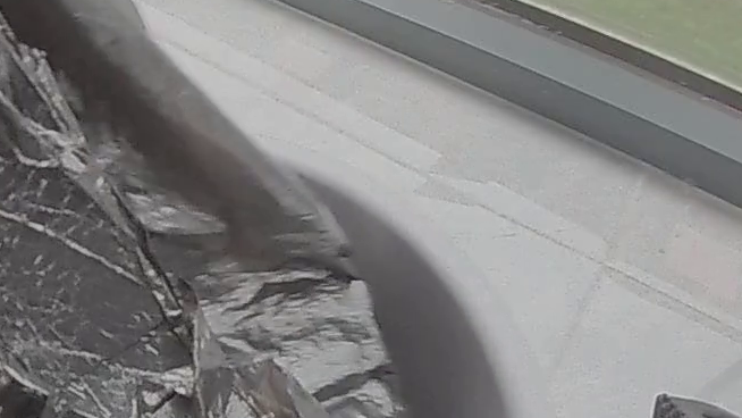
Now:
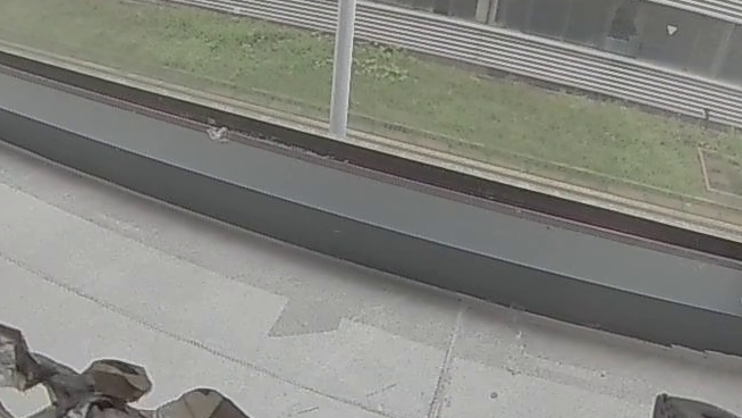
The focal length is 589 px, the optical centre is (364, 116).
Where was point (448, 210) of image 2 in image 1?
[645, 88]
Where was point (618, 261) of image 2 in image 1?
out of view
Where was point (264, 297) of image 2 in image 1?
[479, 139]
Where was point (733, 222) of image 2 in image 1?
out of view
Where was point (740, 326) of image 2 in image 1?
out of view
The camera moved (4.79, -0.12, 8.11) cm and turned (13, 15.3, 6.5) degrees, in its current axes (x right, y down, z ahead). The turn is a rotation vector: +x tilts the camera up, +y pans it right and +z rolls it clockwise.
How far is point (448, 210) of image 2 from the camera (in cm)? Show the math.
Match in image 1: (645, 88)
Lens distortion: too large to triangulate
Depth ≈ 47.1 cm
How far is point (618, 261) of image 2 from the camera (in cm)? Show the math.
Match in image 1: out of view, so can't triangulate
Depth ≈ 43.0 cm
